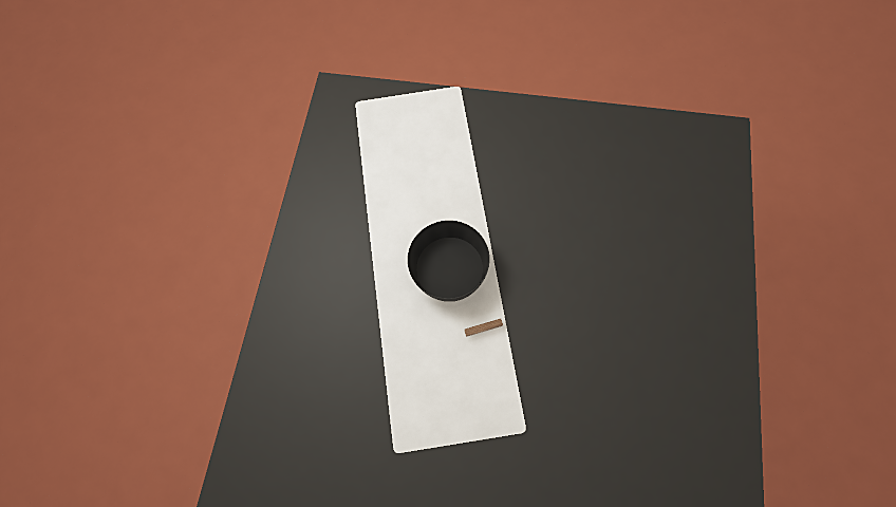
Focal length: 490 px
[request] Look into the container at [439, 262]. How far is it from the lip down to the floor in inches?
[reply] 2
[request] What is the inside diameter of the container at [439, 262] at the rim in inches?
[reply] 5
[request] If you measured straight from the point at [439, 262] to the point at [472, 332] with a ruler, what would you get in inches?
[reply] 5
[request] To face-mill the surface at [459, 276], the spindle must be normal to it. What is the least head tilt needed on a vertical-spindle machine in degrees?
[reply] 0
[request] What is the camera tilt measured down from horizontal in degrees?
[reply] 72
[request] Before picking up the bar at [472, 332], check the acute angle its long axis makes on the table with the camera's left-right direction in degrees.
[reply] 16
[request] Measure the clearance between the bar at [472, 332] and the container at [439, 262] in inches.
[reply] 2
